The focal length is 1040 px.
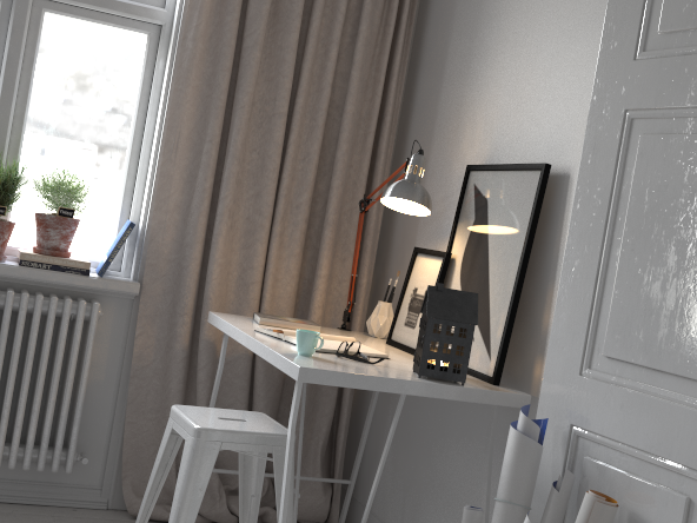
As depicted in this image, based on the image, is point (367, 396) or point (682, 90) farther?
point (367, 396)

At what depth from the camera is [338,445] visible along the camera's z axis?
3.81m

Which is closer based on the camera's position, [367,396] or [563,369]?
[563,369]

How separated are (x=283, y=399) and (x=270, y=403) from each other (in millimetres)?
119

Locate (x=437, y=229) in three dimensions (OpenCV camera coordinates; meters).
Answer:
(0.30, -0.11, 3.54)

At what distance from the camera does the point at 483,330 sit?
2953mm

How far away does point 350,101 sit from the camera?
12.4 feet

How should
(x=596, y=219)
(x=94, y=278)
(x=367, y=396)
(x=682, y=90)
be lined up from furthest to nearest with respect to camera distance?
(x=367, y=396), (x=94, y=278), (x=596, y=219), (x=682, y=90)

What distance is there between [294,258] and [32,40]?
120 centimetres

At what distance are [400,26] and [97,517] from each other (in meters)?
2.07

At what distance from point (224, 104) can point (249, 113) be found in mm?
92

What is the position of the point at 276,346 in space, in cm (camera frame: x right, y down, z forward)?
(-20, 23, 284)

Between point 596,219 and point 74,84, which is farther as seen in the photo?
point 74,84

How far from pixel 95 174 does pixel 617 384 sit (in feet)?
7.29

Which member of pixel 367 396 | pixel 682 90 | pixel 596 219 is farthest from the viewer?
pixel 367 396

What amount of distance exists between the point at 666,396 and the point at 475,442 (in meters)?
1.01

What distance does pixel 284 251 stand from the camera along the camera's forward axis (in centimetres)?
378

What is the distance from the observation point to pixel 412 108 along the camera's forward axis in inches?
154

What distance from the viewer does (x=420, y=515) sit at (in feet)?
10.9

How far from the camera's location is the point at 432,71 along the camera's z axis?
3792mm

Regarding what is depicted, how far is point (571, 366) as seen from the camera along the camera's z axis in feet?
7.81

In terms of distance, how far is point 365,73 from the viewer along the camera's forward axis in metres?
3.84

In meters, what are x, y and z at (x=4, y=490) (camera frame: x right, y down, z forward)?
(-1.20, 0.79, 3.63)
